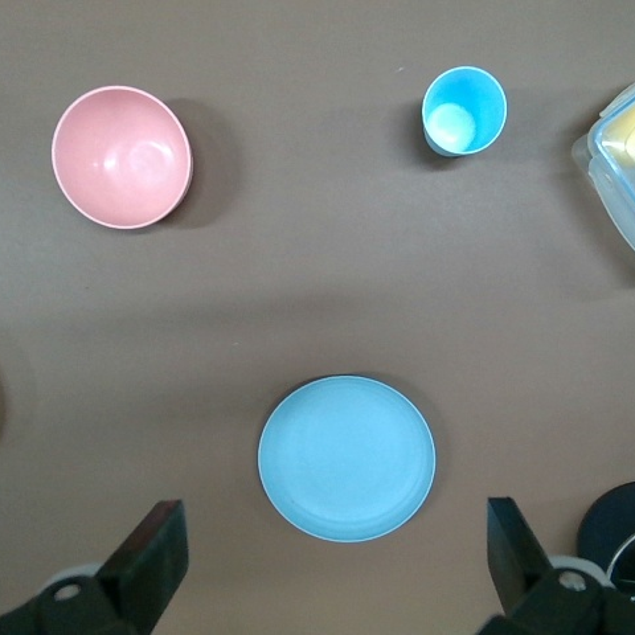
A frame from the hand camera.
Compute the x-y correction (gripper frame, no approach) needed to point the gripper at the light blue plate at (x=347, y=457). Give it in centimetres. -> left by 1.5cm / down by 15.1cm
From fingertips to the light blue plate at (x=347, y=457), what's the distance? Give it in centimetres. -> 44.7cm
